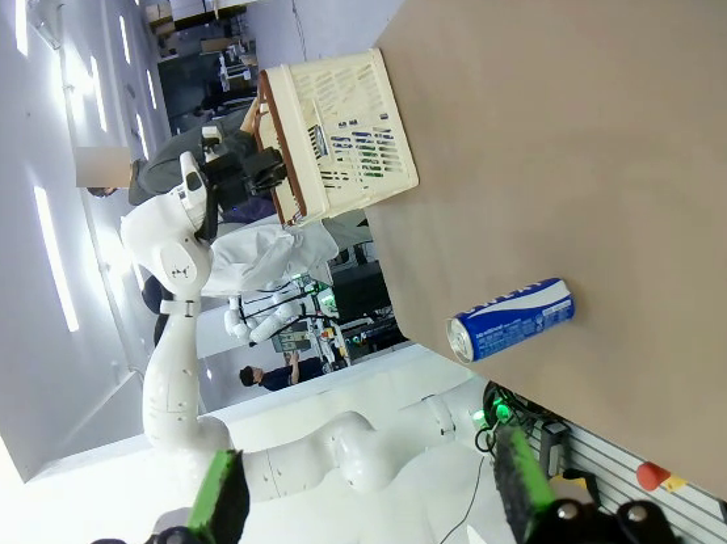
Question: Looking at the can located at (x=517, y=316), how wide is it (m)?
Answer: about 0.050 meters

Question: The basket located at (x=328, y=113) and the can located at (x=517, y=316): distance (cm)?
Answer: about 46.2 centimeters

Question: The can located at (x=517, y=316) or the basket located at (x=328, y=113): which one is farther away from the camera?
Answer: the basket

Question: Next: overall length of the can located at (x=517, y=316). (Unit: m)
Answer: about 0.140 meters

